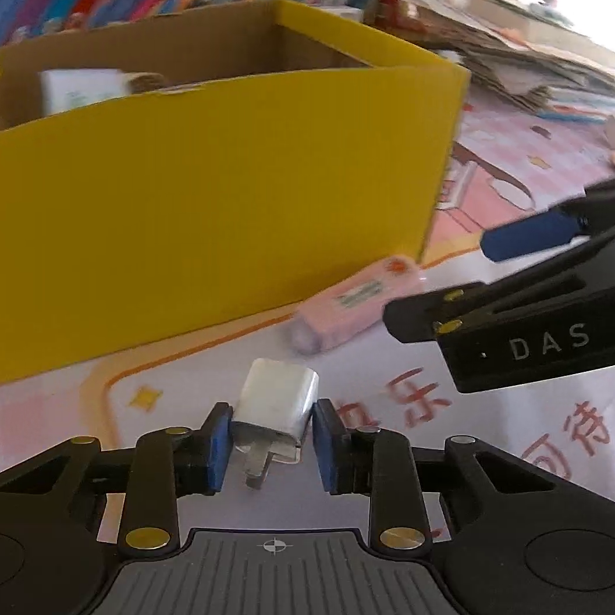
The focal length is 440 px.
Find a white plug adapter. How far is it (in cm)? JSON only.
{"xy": [276, 408], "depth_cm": 13.8}
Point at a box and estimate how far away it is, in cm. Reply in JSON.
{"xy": [170, 231], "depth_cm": 15.9}
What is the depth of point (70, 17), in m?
0.39
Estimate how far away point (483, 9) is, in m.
0.44
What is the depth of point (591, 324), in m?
0.08
